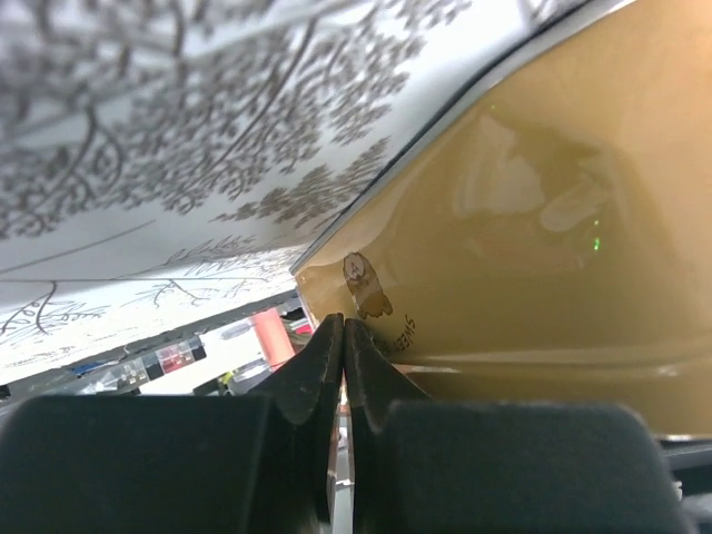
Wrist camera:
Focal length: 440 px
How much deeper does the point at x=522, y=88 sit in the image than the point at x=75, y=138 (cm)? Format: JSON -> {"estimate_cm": 2.5}
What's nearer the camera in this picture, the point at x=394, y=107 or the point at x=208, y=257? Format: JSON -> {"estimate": "point at x=394, y=107"}
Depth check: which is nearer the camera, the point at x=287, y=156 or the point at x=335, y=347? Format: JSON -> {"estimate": "point at x=287, y=156"}
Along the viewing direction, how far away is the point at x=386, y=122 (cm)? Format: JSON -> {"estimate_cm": 6.7}
